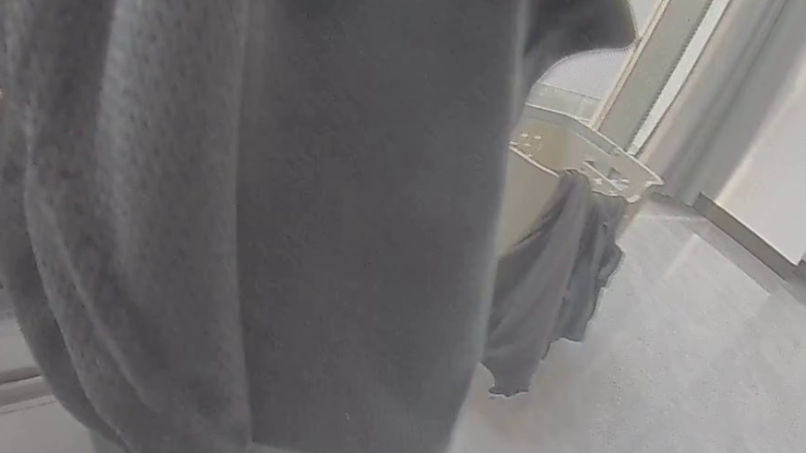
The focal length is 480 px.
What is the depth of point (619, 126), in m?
1.894
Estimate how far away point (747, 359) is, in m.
1.206
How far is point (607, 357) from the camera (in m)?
0.947
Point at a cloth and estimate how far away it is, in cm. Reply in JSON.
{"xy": [553, 272], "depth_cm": 61.5}
